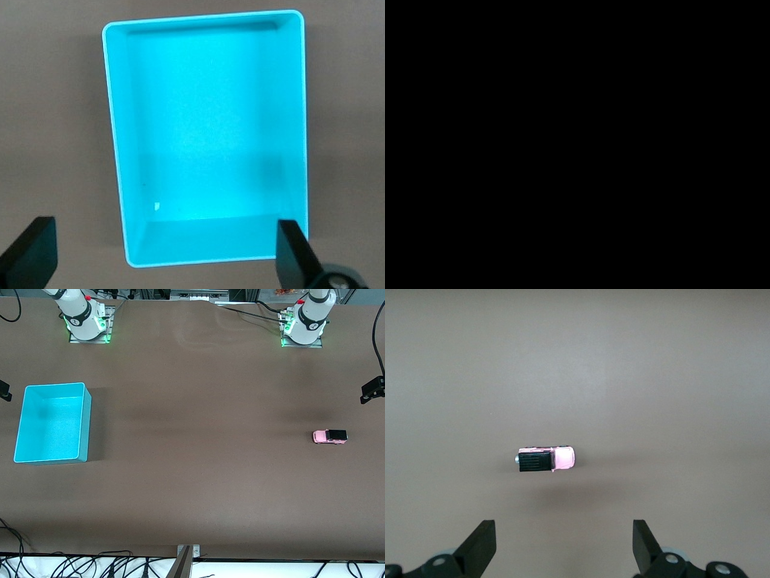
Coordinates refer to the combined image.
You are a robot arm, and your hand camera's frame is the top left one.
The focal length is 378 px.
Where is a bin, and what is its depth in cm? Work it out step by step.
Location: (303, 109)
Edges: (114, 145), (306, 132)
Size in the image = √((306 − 114)² + (145 − 132)²) = 192 px
Physical size ≈ 24.3 cm
Distance from the camera = focal length × physical size / size in the image = 378 × 24.3 / 192 = 47.8 cm
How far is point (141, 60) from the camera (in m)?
0.552
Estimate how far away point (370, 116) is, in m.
0.567
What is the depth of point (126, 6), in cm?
54.4
